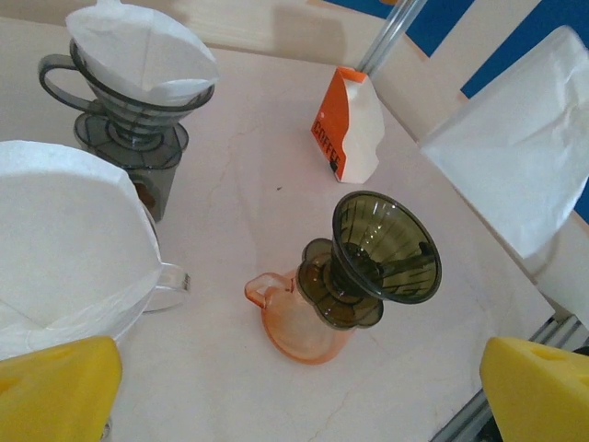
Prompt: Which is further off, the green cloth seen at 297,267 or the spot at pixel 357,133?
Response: I can't find the green cloth in this picture.

Prompt: depth of the green dripper
Response: The depth is 34.4 cm.

Prompt: Find a grey dripper. Give the pixel, then the depth in cm.
Response: 124,114, 27.0 cm

